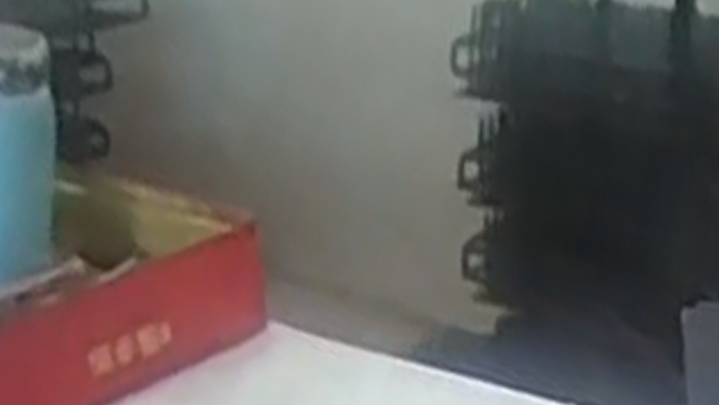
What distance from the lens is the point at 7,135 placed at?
88.1cm

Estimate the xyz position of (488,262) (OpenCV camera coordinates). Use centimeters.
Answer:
(13.9, 6.5, 185.7)

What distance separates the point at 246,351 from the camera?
848 mm

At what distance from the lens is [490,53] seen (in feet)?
5.88

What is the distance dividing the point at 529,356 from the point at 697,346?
1.17 metres

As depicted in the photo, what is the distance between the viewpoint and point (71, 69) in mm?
2113

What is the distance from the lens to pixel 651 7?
1689mm

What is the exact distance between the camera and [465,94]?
181.5 cm

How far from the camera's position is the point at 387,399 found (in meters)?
0.78

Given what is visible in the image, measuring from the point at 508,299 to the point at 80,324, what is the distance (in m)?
1.11

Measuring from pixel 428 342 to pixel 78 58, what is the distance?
54.1 centimetres

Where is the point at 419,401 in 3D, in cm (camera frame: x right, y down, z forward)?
(2.7, 9.0, 77.9)

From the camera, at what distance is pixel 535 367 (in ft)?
6.17

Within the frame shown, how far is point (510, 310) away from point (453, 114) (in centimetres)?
22.3

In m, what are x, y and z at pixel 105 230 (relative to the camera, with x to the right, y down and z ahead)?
(-0.139, 0.016, 0.949)

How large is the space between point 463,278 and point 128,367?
1114 mm

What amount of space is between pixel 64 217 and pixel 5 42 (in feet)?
0.39

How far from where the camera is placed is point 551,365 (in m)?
1.86
